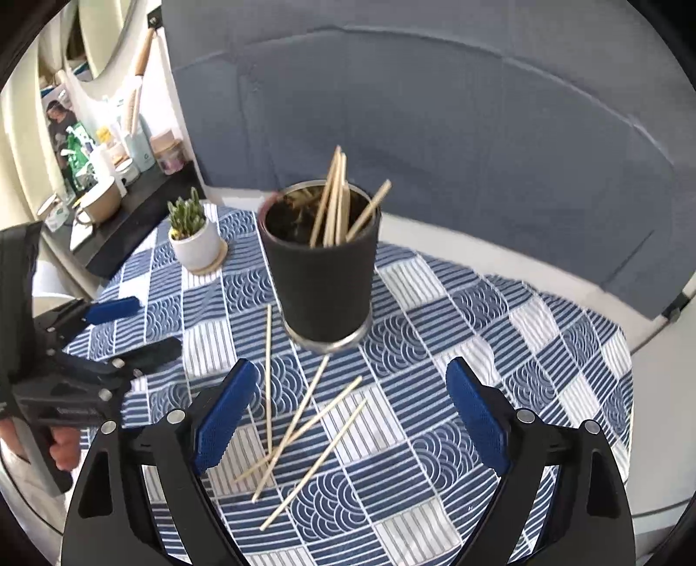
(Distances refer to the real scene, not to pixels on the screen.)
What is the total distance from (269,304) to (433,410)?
0.250m

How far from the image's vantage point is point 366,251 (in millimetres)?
217

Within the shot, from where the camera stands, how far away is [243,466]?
229mm

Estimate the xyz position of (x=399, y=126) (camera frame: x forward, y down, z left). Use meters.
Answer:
(0.325, -0.231, -0.074)

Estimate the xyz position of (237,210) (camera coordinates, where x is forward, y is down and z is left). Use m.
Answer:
(0.473, -0.153, 0.212)

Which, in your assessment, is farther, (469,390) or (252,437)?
(252,437)

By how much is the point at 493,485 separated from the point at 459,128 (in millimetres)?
446

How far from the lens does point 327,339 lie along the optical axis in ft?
1.005

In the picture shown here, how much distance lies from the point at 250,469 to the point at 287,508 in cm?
5.9

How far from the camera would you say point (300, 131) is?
382mm

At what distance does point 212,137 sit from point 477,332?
602 millimetres

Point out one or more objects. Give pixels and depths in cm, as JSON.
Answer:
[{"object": "blue-and-white cloth", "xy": [544, 348], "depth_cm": 30.7}, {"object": "grey backdrop", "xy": [435, 109], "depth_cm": 28.3}, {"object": "black cup", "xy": [322, 278], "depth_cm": 22.0}, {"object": "white pot", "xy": [196, 235], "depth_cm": 33.6}]

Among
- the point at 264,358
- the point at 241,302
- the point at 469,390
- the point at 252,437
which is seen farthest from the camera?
the point at 241,302

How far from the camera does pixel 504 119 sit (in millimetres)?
251

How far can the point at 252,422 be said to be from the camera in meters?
0.261

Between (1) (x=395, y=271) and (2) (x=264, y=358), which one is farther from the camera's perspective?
(1) (x=395, y=271)

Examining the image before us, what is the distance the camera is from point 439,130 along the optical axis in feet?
1.004

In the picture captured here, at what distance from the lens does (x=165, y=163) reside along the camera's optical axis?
0.456 metres
